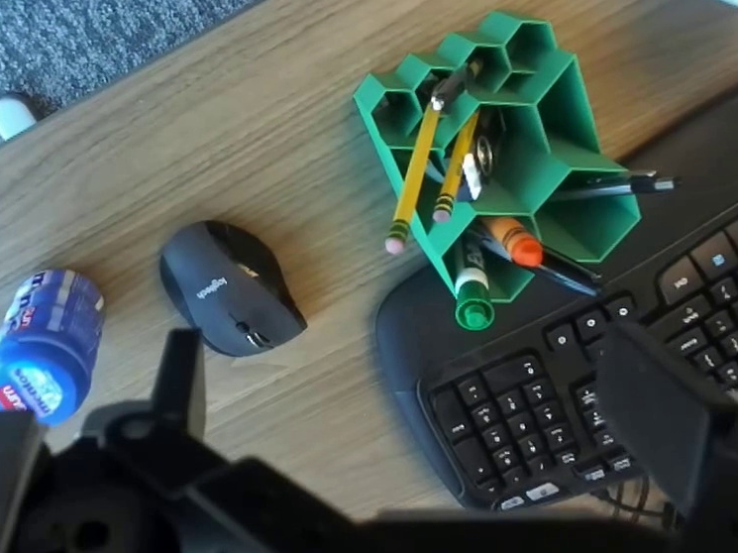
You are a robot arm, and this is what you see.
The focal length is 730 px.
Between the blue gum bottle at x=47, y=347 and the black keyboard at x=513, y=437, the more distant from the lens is the black keyboard.
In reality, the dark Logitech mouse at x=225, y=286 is 69mm wide.
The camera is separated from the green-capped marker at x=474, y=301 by 364mm.
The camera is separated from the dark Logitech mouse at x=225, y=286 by 439mm.
